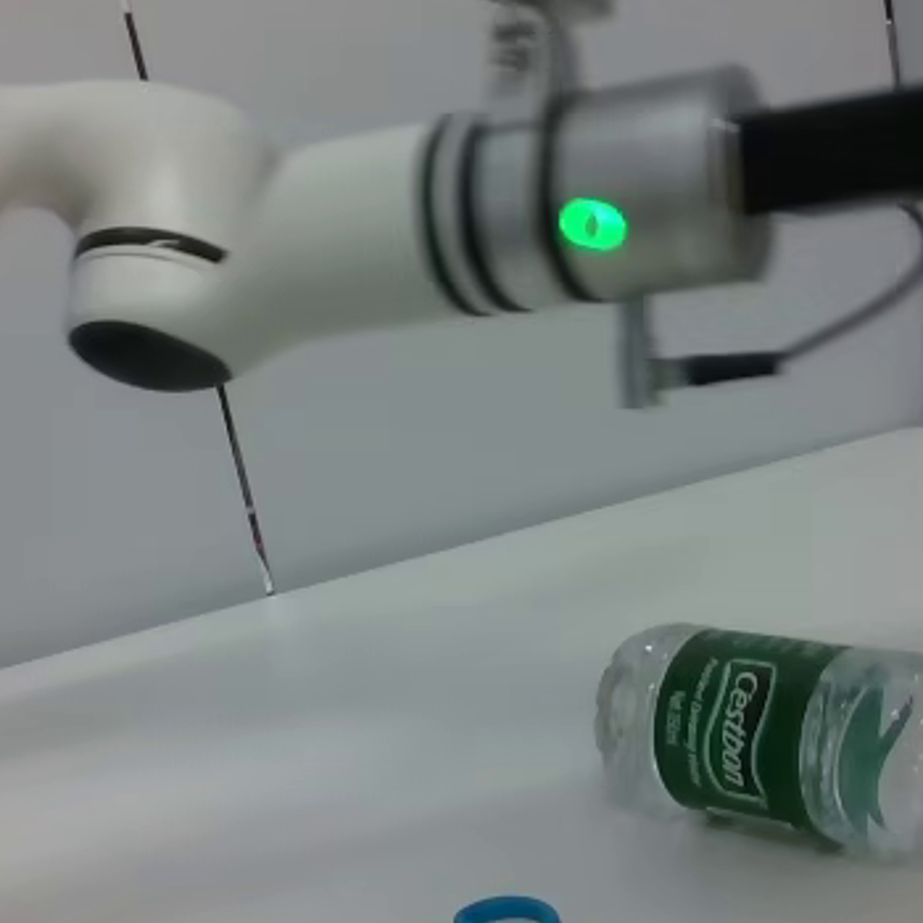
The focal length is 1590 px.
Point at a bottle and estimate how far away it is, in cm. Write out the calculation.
Location: (887, 755)
Edge pixels: (879, 855), (904, 653)
Size in the image = √((904 − 879)² + (855 − 653)²) = 204 px
Actual size ≈ 6.0 cm
Distance = focal length × actual size / size in the image = 1590 × 6.0 / 204 = 46.8 cm
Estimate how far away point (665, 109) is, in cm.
42.6
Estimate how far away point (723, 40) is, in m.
0.87
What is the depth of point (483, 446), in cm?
90.3
